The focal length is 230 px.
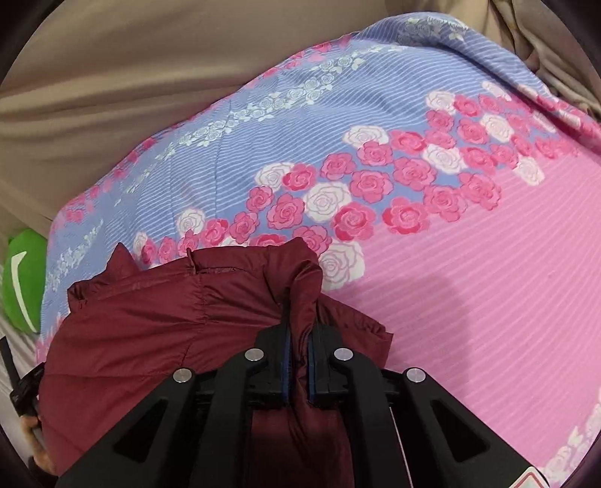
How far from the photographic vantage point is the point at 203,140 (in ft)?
0.875

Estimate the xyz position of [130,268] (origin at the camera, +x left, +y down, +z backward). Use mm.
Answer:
(171, 16, -184)

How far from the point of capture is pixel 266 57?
0.954 ft

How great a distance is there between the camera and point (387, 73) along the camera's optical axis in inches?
7.93

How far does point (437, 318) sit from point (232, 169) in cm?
22.6

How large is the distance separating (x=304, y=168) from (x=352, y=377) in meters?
0.171

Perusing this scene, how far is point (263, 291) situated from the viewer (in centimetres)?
13.3

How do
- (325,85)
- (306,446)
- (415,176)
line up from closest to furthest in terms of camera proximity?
1. (306,446)
2. (415,176)
3. (325,85)

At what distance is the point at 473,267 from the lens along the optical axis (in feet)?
0.342

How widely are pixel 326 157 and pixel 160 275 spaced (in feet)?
0.548

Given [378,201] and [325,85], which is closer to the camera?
[378,201]

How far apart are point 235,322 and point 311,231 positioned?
3.07 inches

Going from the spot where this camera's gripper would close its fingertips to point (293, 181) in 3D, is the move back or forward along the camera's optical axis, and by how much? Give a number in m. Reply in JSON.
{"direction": "forward", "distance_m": 0.062}

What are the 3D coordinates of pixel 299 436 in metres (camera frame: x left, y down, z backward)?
(0.001, 0.079, -0.076)

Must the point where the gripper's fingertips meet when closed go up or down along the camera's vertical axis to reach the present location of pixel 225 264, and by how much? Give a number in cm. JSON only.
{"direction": "up", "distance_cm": 2.9}

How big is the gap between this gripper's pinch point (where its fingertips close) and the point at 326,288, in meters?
0.021

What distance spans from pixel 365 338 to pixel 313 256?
0.053 m

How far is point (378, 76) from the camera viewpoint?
207 millimetres

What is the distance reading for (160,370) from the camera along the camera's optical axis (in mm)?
119

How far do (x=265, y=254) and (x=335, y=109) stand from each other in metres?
0.187

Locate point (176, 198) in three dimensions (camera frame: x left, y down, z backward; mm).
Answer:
(147, -62, -237)

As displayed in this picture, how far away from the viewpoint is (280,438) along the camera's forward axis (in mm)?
77

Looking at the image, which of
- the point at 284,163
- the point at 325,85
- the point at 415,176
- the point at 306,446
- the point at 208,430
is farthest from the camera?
the point at 325,85

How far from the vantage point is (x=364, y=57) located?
8.70 inches

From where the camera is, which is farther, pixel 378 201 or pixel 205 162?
pixel 205 162

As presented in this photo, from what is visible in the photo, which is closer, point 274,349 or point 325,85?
point 274,349

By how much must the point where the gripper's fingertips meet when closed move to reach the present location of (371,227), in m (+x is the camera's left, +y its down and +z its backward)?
(-0.043, -0.052, -0.012)
